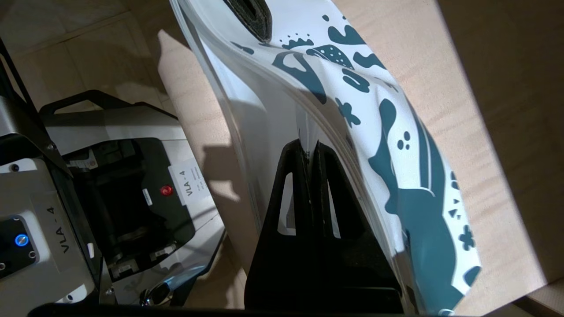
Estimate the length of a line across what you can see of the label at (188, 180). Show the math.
Actual size ≈ 10.4 cm
Opposite edges: (181, 162), (197, 201)
Apparent size = sqrt((197 - 181)^2 + (201 - 162)^2) = 42 px
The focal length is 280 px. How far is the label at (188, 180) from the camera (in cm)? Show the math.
Depth = focal length * actual size / apparent size = 280 * 10.4 / 42 = 69.3 cm
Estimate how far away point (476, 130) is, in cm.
21.5
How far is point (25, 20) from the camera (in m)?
0.910
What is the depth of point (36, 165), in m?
0.360
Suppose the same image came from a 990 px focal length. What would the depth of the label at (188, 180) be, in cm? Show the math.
Depth = focal length * actual size / apparent size = 990 * 10.4 / 42 = 245.1 cm
